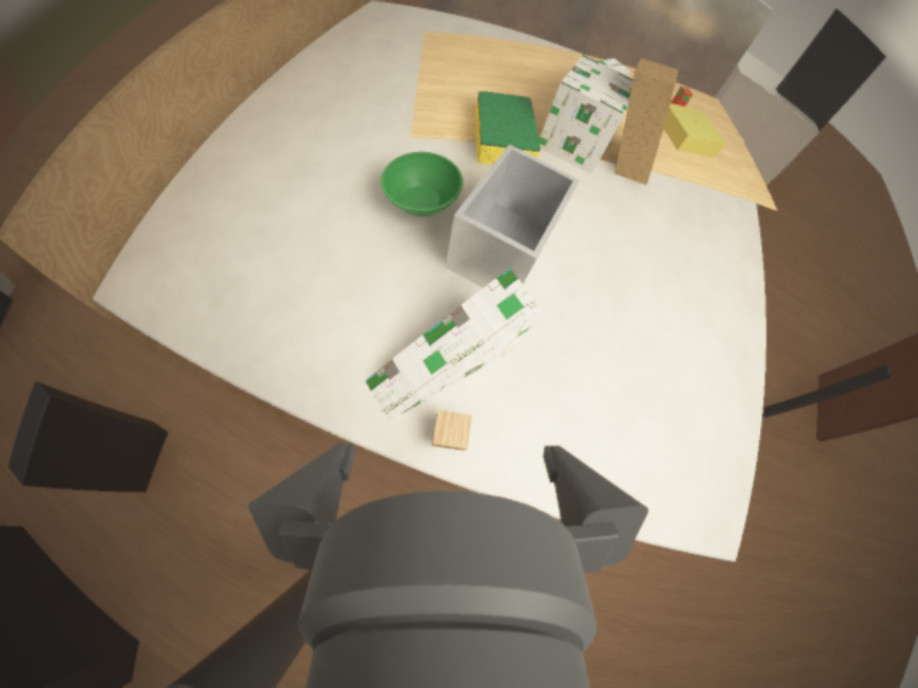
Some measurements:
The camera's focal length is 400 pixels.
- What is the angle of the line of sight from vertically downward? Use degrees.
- 20°
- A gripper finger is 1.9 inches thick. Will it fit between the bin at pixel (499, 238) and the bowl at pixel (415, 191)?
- no
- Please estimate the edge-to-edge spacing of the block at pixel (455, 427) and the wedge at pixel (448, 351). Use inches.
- 0.6 inches
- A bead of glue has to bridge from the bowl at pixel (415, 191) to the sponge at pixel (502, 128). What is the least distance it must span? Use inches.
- 2.1 inches
